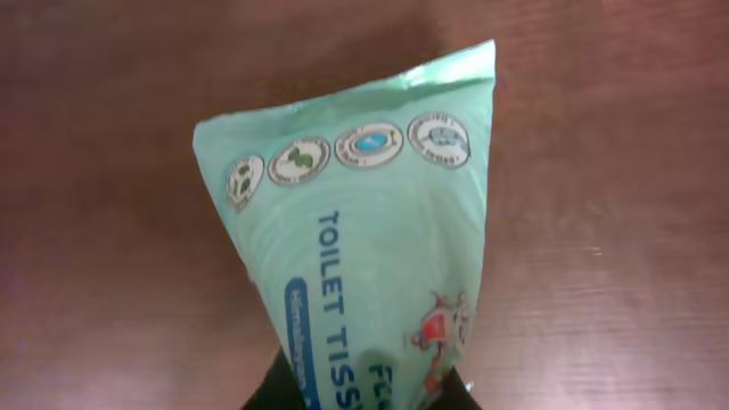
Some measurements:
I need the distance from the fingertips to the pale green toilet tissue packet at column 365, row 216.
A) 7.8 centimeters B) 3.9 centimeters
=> B) 3.9 centimeters
